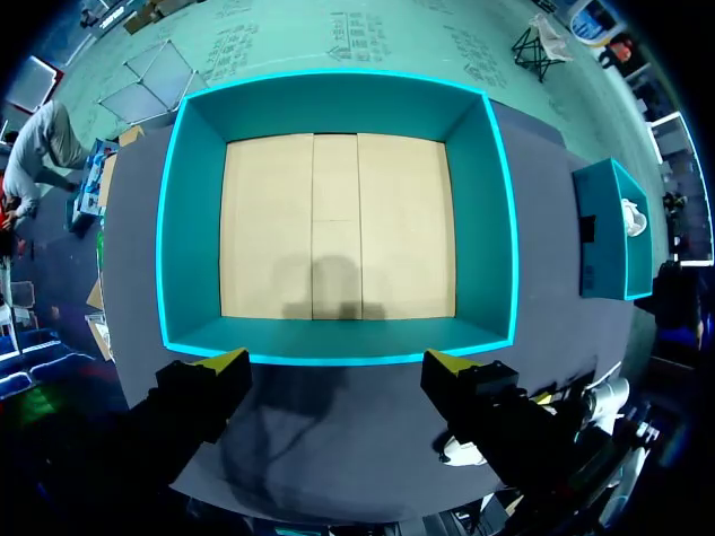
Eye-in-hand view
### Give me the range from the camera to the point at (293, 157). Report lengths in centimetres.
Around 31.5 centimetres.

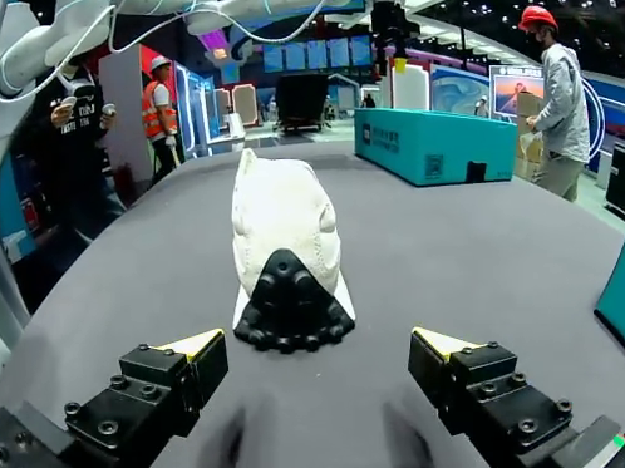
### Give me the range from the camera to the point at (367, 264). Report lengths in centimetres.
Around 26.4 centimetres.

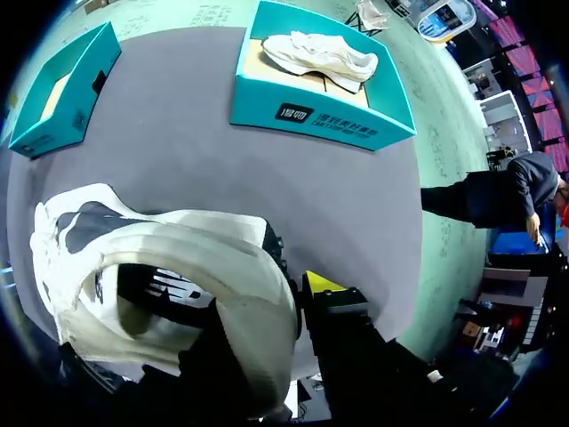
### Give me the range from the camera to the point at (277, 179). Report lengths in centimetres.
Around 36.2 centimetres.

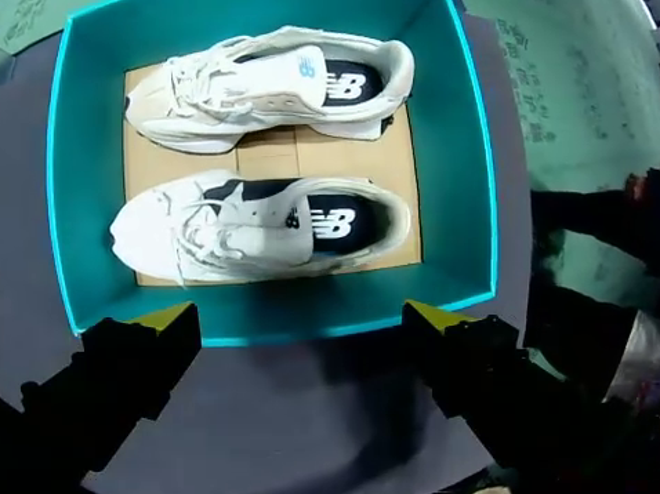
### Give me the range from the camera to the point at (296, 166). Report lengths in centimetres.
Around 31.3 centimetres.

